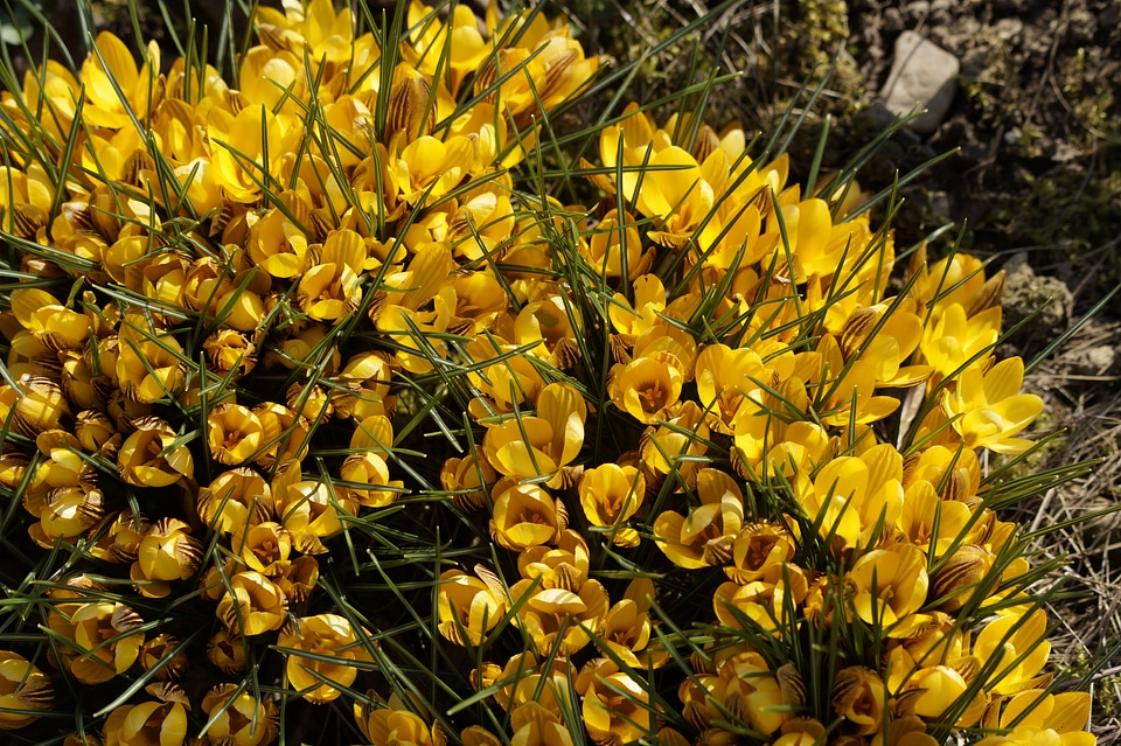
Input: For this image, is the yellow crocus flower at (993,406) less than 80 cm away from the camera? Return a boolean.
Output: true
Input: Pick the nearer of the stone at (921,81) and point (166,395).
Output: point (166,395)
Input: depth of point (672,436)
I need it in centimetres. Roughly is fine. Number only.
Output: 51
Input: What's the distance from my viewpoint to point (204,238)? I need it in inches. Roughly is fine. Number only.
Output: 22
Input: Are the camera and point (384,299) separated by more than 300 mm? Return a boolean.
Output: true
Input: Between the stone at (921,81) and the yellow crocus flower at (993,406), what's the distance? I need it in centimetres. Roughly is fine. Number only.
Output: 21
